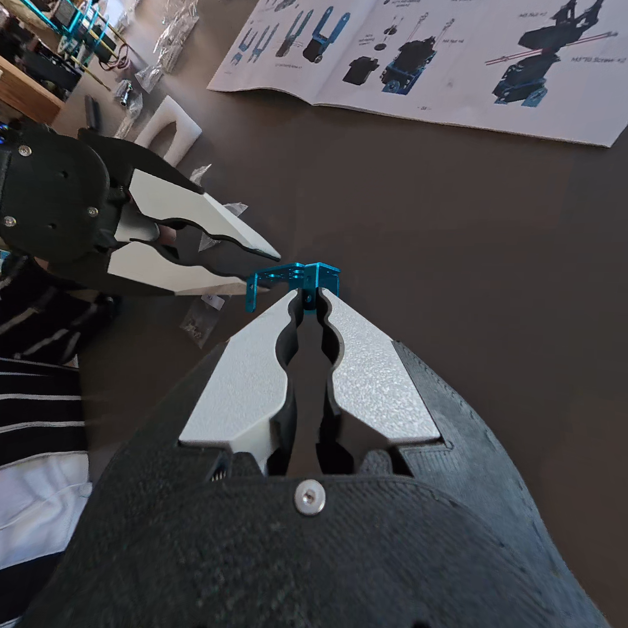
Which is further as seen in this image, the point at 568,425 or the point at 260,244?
the point at 260,244

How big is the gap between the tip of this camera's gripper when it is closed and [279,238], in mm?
83

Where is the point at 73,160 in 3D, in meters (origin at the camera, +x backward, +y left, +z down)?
(-0.151, 0.138, -0.088)

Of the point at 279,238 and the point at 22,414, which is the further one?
the point at 22,414

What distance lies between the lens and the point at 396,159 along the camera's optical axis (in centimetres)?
18.2

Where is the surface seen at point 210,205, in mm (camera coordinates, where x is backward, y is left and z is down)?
(-173, 68, -71)

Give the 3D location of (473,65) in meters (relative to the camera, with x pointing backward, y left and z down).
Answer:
(-0.171, -0.104, -0.161)

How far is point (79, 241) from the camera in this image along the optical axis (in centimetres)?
15.9

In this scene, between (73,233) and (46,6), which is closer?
(73,233)

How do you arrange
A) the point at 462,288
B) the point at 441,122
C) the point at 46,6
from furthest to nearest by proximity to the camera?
the point at 46,6
the point at 441,122
the point at 462,288

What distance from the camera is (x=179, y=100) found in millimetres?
376

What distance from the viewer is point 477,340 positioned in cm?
13.4

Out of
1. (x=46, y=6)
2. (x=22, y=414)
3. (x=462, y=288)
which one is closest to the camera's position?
(x=462, y=288)

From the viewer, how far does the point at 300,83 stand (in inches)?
9.42

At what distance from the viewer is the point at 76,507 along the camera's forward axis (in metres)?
0.23

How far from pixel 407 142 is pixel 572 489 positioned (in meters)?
0.21

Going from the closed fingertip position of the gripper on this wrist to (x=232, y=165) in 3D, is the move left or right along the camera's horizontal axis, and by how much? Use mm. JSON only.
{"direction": "left", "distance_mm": 83}

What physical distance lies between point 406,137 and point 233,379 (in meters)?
0.20

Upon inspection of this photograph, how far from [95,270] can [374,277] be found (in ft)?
0.58

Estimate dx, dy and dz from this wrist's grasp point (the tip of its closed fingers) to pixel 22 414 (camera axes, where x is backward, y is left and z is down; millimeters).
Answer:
(-93, 271, 107)

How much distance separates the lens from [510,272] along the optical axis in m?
0.13

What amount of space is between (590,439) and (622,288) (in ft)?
0.21

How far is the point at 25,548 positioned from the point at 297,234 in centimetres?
31.7

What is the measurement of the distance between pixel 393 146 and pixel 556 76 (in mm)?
89

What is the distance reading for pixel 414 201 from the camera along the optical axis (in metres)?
0.17

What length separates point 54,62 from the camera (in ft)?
7.29

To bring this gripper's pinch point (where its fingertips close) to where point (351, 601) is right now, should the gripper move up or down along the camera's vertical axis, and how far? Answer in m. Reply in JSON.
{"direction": "down", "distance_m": 0.055}
